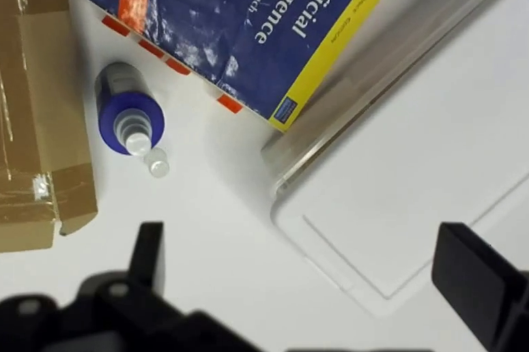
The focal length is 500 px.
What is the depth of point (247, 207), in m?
0.602
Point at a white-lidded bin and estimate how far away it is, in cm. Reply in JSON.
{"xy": [459, 112], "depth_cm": 46.1}
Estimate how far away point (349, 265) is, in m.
0.503
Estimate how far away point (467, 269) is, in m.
0.141
